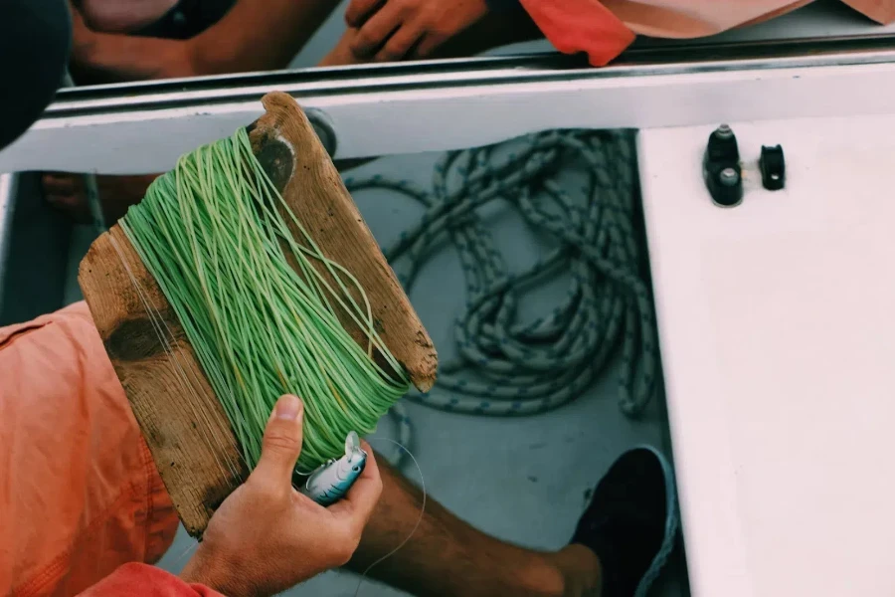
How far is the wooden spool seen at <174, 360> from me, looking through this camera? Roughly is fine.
99 cm

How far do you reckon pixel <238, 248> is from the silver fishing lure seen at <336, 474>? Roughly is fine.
18 cm

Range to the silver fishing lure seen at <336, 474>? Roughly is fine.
98 cm

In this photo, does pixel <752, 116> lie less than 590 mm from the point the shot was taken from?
no

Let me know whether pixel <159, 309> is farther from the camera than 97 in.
no

